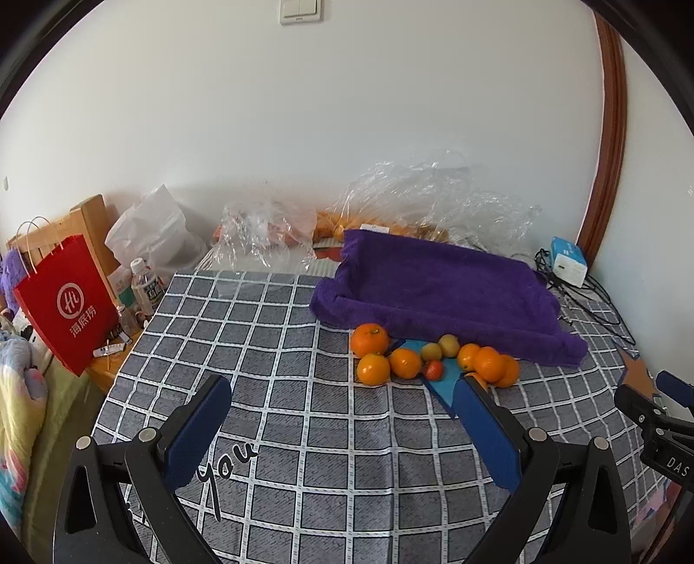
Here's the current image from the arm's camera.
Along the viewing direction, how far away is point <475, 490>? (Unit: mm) About 174 mm
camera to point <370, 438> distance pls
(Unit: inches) About 8.9 in
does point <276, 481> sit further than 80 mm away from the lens Yes
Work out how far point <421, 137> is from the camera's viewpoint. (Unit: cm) About 46.4 cm
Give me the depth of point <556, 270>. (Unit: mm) About 458 mm
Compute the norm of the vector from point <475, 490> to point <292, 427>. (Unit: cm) About 18.4 cm
